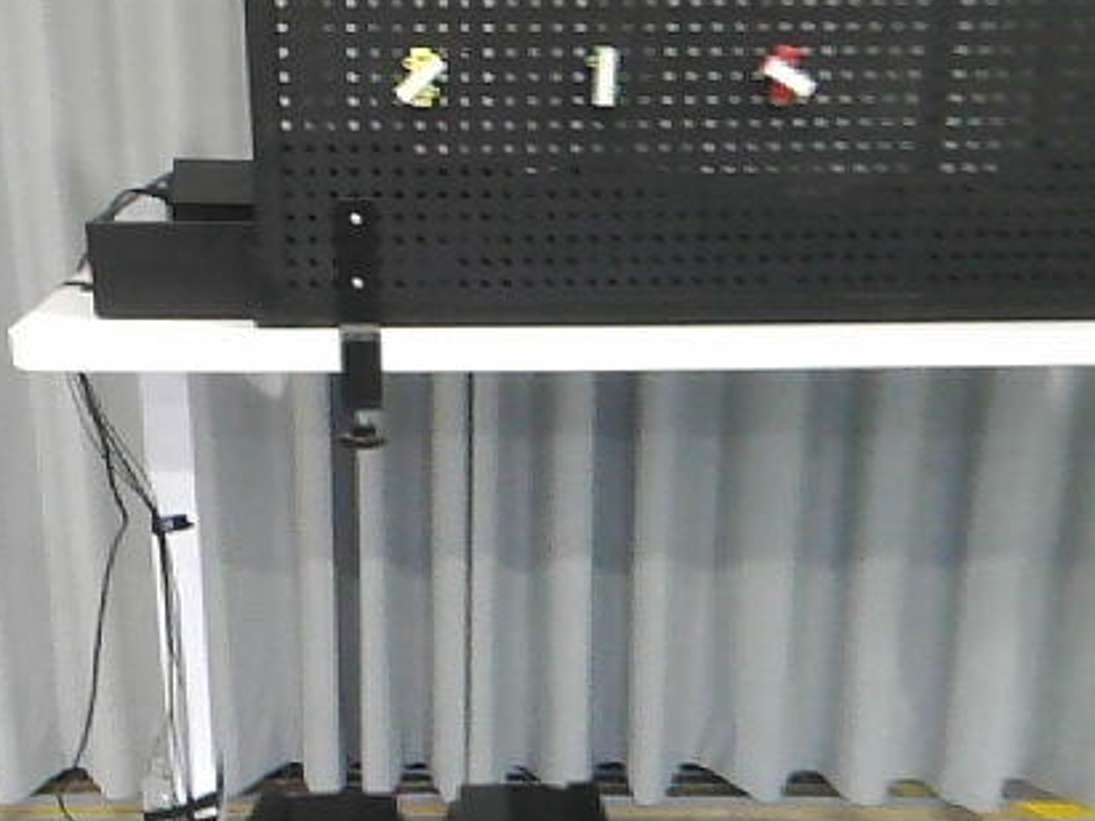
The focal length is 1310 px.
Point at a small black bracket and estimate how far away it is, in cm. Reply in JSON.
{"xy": [353, 214], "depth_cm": 94.7}
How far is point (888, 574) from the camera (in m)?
1.781
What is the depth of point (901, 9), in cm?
91.4
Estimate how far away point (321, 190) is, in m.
0.942
